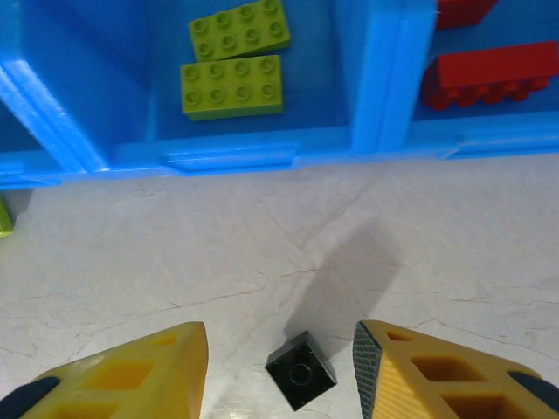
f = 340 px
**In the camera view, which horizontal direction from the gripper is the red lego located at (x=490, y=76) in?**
right

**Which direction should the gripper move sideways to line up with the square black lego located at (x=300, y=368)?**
right

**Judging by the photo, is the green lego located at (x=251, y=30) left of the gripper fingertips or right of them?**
left

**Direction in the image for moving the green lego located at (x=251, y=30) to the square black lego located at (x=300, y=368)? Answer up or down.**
down

